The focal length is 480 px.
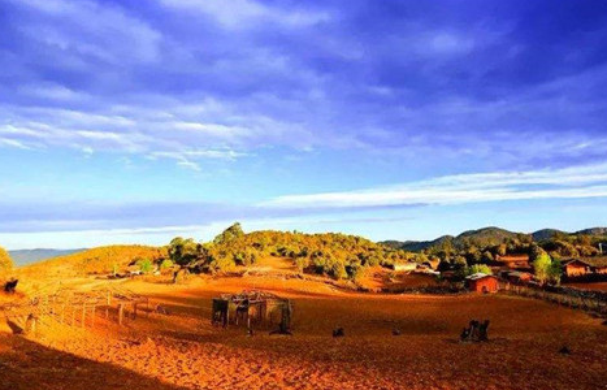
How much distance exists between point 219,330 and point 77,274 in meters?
54.3

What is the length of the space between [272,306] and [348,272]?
36543 mm

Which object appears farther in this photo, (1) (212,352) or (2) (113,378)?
(1) (212,352)

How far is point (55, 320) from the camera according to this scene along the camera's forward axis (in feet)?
92.5

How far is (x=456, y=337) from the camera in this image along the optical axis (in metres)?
27.8

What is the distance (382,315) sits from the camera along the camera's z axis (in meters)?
37.7

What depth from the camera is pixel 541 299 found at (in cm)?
4286

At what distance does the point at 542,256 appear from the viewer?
65687 mm

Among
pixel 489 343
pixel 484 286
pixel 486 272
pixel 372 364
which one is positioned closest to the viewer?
pixel 372 364

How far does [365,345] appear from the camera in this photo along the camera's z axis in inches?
969

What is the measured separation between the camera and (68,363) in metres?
18.7

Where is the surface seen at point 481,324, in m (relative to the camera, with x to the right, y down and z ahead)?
(9.72, 7.08, 25.17)

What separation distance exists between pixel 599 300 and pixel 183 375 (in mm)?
32631

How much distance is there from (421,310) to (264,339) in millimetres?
18039

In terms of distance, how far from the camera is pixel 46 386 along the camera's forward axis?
14071 mm

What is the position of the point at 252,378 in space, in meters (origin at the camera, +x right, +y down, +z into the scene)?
(-1.83, 6.76, 17.39)

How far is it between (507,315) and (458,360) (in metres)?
19.0

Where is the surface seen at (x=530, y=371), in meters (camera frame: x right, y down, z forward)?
(8.83, 6.85, 17.69)

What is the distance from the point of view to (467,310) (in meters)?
39.7

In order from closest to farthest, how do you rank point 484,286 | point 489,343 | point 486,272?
point 489,343, point 484,286, point 486,272

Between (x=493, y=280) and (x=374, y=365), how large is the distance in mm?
39960

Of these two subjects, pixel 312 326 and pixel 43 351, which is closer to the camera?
pixel 43 351

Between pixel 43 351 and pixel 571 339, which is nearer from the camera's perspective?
pixel 43 351
